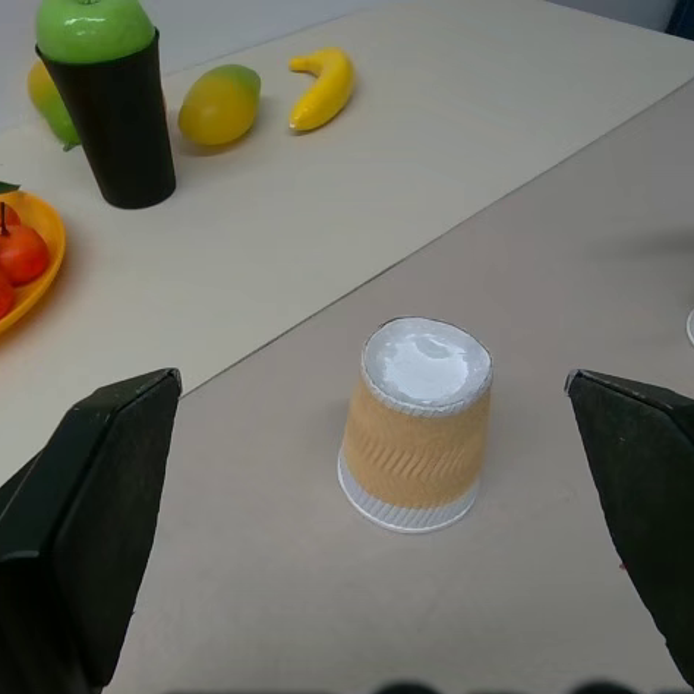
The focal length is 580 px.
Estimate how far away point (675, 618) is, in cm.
7.3
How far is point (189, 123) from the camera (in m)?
0.493
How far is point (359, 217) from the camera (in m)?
0.446
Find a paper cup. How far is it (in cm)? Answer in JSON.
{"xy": [409, 464], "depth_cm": 24.3}
